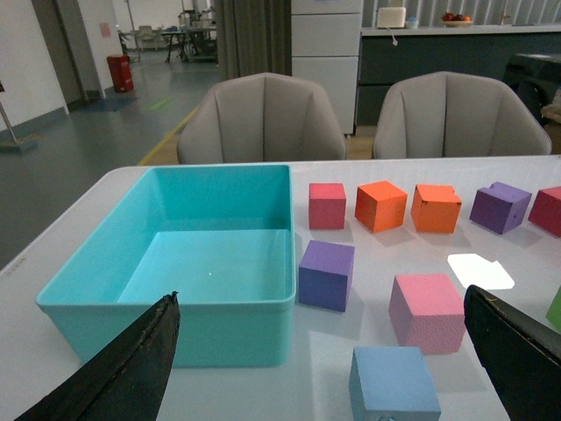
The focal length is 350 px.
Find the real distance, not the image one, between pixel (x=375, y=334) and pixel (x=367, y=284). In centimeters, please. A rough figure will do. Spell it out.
nine centimetres
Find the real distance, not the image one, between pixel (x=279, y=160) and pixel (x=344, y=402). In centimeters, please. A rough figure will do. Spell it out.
eighty-two centimetres
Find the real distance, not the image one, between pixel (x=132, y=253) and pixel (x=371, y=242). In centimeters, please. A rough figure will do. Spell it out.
thirty-six centimetres
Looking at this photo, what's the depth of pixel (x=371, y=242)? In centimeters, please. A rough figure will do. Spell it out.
fifty-six centimetres
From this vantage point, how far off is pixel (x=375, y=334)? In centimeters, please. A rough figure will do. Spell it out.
forty centimetres
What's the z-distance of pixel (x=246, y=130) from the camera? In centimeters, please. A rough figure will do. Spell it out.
one hundred five centimetres
